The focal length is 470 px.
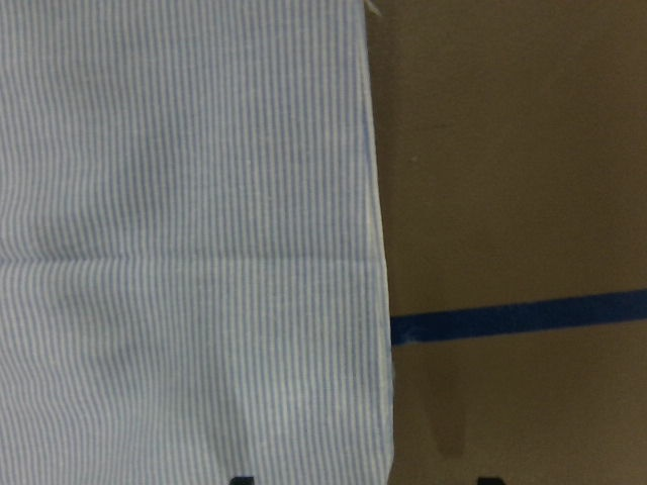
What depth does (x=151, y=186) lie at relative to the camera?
15.2 cm

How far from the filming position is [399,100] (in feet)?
0.479

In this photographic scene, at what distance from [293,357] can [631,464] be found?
4.66 inches

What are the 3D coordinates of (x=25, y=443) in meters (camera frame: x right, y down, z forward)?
(-0.108, 0.073, 0.167)

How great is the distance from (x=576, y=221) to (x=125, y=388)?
0.159 metres

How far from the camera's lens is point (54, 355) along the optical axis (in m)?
0.160

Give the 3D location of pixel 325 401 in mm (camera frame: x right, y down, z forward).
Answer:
(0, 54, 156)

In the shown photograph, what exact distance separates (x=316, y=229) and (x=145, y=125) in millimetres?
65

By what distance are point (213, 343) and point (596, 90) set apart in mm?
145

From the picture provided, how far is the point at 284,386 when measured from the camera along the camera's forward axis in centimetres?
15.6

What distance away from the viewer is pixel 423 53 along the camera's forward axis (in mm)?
144

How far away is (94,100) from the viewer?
0.496ft

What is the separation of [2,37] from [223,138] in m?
0.080

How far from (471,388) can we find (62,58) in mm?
172

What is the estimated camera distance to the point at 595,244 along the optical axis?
148 millimetres

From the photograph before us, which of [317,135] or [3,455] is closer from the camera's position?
[317,135]

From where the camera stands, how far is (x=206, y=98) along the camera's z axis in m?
0.148

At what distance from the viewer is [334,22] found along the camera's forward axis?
14.1 centimetres

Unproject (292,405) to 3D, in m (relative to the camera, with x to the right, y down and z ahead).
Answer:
(-0.011, 0.055, 0.157)
